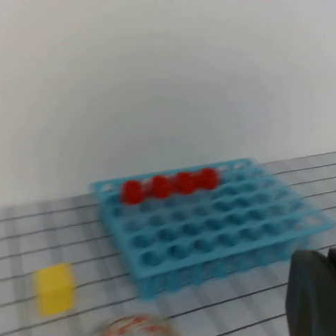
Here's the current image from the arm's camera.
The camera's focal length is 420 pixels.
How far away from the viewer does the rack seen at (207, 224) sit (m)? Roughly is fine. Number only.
0.56

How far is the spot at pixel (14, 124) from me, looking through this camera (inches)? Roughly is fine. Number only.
23

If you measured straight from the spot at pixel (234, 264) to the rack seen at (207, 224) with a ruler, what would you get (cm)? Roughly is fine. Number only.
6

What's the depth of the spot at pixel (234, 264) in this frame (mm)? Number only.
561

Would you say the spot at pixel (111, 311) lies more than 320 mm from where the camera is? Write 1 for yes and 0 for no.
1

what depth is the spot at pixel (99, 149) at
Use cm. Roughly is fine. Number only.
67

